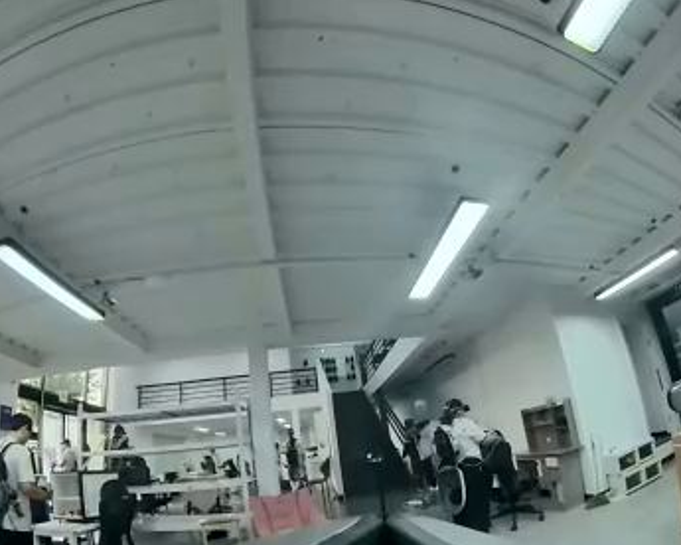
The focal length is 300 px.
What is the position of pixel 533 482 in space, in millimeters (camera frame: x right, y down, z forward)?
(2659, 2737, 2875)

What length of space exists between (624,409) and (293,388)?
244.47 inches

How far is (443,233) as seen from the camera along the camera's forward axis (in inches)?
79.39

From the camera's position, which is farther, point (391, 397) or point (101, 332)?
point (391, 397)

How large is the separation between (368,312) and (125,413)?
123.19 inches

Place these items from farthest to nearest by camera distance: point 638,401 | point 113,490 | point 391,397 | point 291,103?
1. point 391,397
2. point 638,401
3. point 113,490
4. point 291,103

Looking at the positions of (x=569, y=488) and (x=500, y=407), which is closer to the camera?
(x=569, y=488)

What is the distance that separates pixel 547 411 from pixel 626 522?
179.9cm

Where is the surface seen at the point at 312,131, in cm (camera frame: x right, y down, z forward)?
(-16.7, -82.3, 179.0)

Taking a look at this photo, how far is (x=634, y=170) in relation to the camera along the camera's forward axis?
1.902 meters

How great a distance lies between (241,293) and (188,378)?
15.638 ft

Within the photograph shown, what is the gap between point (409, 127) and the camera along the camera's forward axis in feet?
5.902

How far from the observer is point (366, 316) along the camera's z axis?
12.994ft

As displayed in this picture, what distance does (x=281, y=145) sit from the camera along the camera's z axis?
1844 millimetres

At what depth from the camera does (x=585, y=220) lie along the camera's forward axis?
8.157 ft

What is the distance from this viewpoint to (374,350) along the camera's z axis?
5.829 metres

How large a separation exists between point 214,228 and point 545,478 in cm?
451.5

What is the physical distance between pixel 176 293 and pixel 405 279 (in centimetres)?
239.6

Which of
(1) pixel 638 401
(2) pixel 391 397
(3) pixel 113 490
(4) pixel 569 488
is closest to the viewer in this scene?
(3) pixel 113 490

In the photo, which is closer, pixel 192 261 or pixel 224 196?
pixel 224 196

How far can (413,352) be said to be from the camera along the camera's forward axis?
14.876 feet

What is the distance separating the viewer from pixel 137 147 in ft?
5.478

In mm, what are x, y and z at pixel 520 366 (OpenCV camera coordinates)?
(2621, 1249, 3746)
